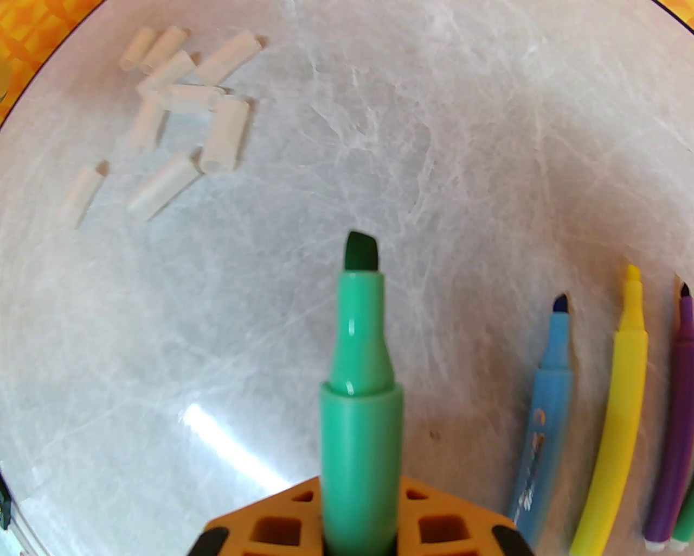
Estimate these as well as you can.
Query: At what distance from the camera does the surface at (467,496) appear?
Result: Roughly 11.4 centimeters.
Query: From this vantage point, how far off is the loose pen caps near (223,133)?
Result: About 15.3 centimeters.
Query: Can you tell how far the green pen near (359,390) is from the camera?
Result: Somewhere near 5.8 centimeters.
